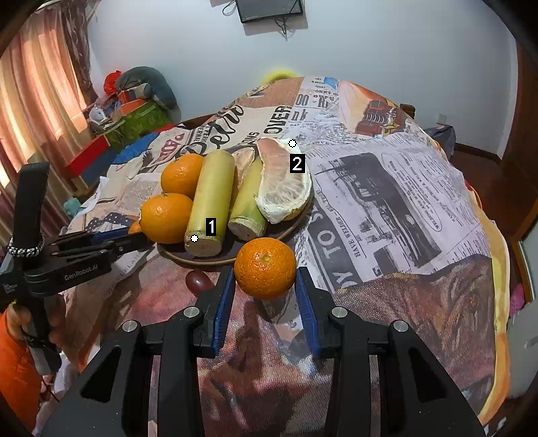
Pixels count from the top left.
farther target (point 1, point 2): point 2
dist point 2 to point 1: 0.16 m
